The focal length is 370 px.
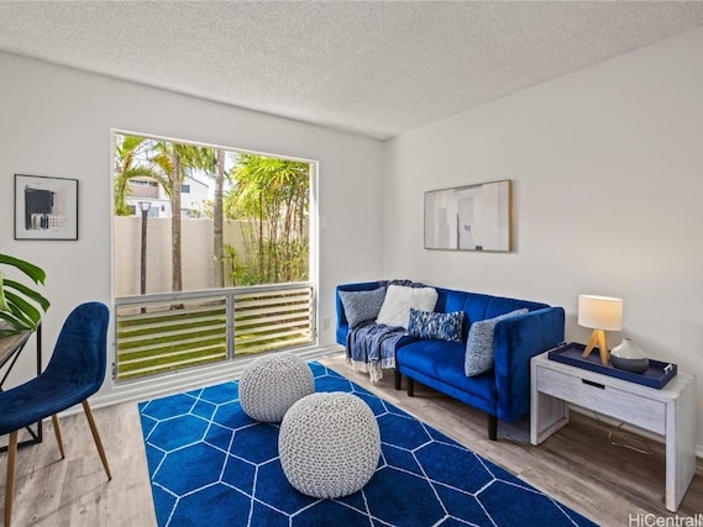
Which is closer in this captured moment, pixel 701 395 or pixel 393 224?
pixel 701 395

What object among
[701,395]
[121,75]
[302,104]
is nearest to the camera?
[701,395]

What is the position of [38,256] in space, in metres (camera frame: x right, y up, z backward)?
(-2.26, 0.05, -2.54)

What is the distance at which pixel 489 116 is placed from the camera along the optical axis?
132 inches

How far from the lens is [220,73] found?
8.89ft

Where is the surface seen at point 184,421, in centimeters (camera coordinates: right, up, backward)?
(-119, -112, -255)

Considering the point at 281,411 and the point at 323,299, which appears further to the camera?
the point at 323,299

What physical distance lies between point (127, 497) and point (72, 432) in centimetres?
98

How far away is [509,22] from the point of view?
216cm

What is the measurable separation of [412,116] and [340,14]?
1.81m

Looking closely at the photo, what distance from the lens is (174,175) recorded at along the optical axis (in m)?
3.33

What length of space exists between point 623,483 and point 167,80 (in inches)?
157

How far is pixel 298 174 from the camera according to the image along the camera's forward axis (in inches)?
162

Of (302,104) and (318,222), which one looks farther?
(318,222)

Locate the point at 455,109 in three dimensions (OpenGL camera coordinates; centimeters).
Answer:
(98, 147, -353)

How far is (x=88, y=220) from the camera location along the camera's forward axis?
2.72 m

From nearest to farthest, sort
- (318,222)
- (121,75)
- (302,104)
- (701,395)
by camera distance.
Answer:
1. (701,395)
2. (121,75)
3. (302,104)
4. (318,222)

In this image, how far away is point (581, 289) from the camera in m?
2.81

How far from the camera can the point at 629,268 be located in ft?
8.40

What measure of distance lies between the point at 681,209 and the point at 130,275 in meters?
4.00

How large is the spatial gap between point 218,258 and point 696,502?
365 centimetres

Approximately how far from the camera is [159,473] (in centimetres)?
198

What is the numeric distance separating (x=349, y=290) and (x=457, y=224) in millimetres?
1258
